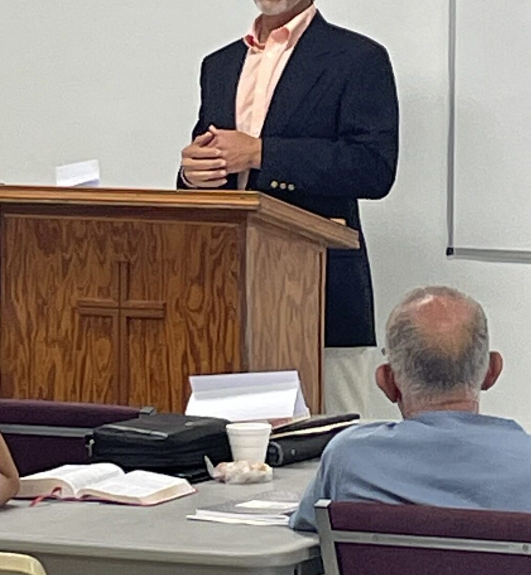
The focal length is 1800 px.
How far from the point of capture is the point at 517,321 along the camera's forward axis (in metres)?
6.20

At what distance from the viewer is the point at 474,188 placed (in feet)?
20.3

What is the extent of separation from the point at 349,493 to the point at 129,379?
1.54 metres

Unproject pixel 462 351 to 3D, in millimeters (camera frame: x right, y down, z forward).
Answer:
(343, 111, 3140)

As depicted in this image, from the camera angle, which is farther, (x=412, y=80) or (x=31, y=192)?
(x=412, y=80)

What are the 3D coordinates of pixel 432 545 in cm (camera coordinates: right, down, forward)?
(25, 39, 271)

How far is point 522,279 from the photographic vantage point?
243 inches

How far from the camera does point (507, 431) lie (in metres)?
3.01

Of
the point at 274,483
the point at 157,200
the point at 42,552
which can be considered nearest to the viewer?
the point at 42,552

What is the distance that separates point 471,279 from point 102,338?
6.86ft

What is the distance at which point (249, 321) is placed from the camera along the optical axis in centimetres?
438

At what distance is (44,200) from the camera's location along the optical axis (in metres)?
4.47

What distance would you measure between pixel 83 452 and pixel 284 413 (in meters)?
0.45

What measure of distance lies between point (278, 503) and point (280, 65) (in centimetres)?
245

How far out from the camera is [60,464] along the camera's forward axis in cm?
398

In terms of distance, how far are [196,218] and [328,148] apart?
34.1 inches

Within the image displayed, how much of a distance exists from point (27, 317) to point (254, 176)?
37.0 inches

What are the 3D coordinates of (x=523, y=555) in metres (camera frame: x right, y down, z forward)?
(0.38, 0.40, 2.66)

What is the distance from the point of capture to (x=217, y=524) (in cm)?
305

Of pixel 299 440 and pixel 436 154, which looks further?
pixel 436 154

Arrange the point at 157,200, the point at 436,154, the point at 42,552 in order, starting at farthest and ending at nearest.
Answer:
the point at 436,154, the point at 157,200, the point at 42,552

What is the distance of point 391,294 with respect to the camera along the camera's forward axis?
6.35m

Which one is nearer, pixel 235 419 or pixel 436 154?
pixel 235 419
